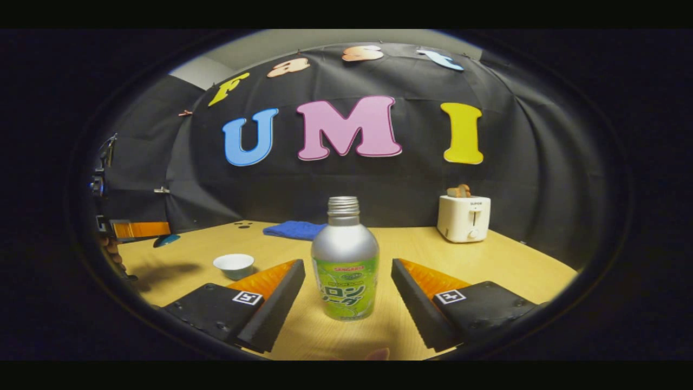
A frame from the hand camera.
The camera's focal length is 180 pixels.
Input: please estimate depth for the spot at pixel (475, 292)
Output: It's 0.07m away.
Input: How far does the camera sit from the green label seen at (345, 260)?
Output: Around 0.16m.
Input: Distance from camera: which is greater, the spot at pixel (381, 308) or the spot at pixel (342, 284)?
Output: The spot at pixel (381, 308) is farther.
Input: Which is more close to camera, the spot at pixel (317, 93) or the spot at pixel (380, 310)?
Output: Looks like the spot at pixel (380, 310).
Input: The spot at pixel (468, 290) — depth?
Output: It's about 0.07m away.
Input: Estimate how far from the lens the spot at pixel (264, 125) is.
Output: It's roughly 0.71m from the lens.
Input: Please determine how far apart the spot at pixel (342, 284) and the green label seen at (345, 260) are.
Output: That's roughly 0.03m.
